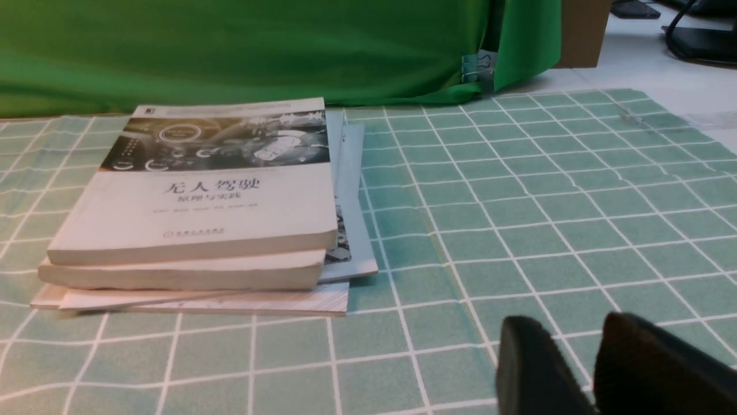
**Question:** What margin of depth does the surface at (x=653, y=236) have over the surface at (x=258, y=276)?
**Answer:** Approximately 66 millimetres.

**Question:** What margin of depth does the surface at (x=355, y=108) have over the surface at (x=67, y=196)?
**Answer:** Approximately 140 millimetres.

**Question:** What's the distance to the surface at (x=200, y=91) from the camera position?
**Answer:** Depth: 569 millimetres.

